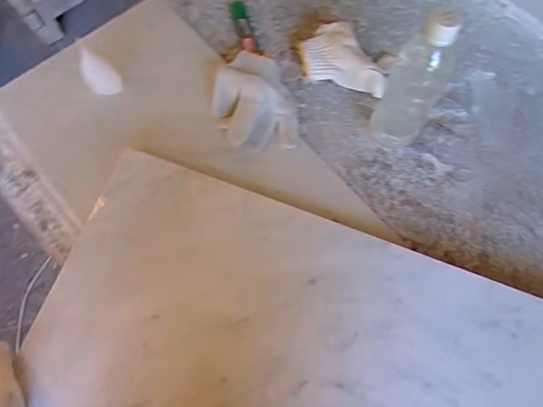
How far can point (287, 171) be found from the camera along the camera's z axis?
0.53 m

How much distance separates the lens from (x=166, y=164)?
51.5cm

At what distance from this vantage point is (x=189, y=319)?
0.47 m

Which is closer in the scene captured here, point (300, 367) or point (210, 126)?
point (300, 367)

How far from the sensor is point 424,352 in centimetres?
43.9

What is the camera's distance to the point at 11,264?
1.27 m

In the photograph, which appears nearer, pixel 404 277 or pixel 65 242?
pixel 404 277

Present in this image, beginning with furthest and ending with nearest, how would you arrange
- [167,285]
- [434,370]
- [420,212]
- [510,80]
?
[510,80], [420,212], [167,285], [434,370]

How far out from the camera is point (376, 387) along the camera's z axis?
1.415 ft

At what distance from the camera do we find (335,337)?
0.45 meters

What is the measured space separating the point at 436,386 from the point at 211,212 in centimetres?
32.5

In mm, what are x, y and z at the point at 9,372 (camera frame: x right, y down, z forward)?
(-295, 191, 444)

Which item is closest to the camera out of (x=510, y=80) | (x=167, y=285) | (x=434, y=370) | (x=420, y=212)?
(x=434, y=370)

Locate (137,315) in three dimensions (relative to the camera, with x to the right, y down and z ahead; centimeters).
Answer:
(-15.9, 13.3, 46.9)

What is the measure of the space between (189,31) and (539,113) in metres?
0.54

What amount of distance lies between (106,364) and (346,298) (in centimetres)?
28.8

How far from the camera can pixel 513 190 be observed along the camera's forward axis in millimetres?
544

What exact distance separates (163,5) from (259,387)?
579 millimetres

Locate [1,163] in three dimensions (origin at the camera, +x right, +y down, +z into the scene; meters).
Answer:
(-0.377, -0.056, 0.550)

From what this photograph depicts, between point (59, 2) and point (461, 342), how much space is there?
5.632 feet

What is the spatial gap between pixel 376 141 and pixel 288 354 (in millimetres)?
316

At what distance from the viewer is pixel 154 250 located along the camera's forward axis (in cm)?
48.8

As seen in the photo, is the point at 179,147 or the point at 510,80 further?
the point at 510,80
